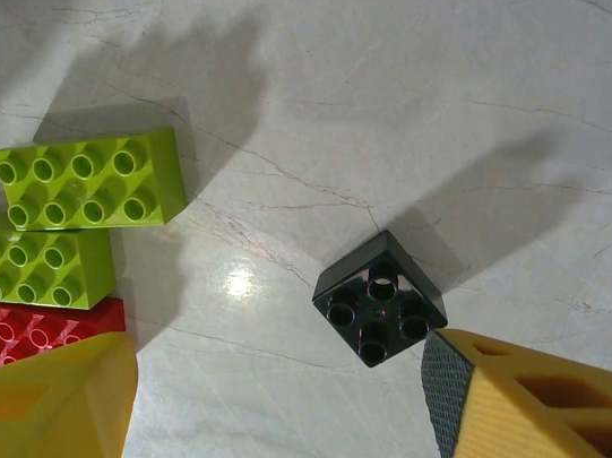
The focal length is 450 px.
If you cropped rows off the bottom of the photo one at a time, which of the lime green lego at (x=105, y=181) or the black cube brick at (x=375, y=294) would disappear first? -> the black cube brick
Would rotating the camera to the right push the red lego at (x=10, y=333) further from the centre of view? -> yes
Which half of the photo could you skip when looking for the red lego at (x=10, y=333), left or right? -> right
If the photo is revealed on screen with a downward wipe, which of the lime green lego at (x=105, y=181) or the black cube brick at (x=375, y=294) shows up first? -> the lime green lego
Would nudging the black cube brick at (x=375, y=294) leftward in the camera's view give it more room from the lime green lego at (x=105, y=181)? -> no
